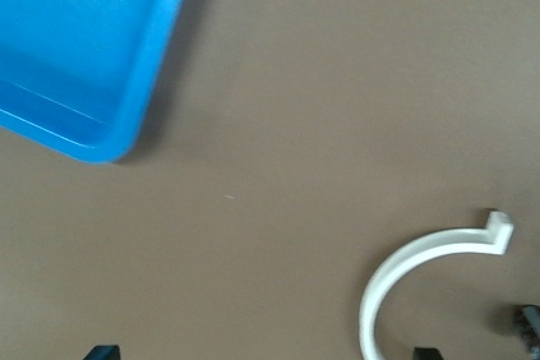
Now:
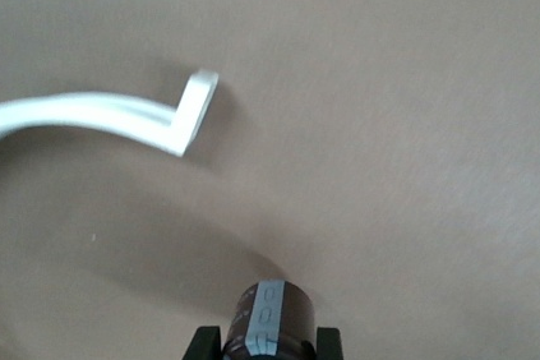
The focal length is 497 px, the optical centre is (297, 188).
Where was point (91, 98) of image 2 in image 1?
[442, 235]
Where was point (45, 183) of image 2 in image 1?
[423, 274]
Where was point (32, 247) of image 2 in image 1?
[420, 302]
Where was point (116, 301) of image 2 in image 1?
[462, 318]
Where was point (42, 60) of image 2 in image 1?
[415, 223]
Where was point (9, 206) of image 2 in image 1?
[408, 287]
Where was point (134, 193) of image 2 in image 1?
[465, 269]
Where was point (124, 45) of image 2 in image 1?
[451, 208]
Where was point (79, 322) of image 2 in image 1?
[446, 330]
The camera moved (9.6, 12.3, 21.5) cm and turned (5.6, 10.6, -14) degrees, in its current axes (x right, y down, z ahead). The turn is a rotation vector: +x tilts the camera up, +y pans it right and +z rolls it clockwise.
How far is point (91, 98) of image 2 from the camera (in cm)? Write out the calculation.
Same point in image 1: (442, 235)
Lens distortion: small
Without the rotation = (442, 235) rotated by (-5.6, -10.6, 14) degrees = (328, 304)
Parallax in x = 328 - 91 = 237 px
Pixels from centre = 328 - 297 = 31 px
Depth = (focal length * move right - pixels from centre * move ahead) / parallax = (497 * 9.6 - 31 * 21.5) / 237 = (4771.2 - 666.5) / 237 = 4104.7 / 237 = 17.3 cm
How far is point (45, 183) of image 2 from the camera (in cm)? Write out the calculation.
Same point in image 1: (423, 274)
Lens distortion: small
Without the rotation = (423, 274) rotated by (-5.6, -10.6, 14) degrees = (301, 339)
Parallax in x = 301 - 45 = 256 px
Pixels from centre = 301 - 297 = 4 px
Depth = (focal length * move right - pixels from centre * move ahead) / parallax = (497 * 9.6 - 4 * 21.5) / 256 = (4771.2 - 86) / 256 = 4685.2 / 256 = 18.3 cm
